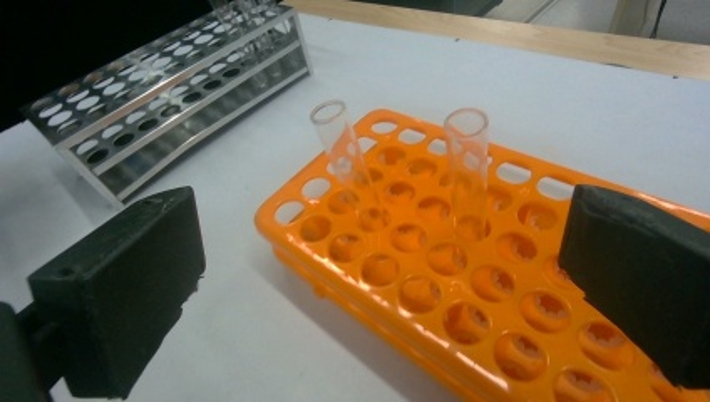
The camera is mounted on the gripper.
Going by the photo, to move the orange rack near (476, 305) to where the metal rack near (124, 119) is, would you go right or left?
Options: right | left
left
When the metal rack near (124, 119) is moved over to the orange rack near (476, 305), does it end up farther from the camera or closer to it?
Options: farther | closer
closer
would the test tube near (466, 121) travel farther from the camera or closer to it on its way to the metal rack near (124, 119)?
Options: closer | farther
farther
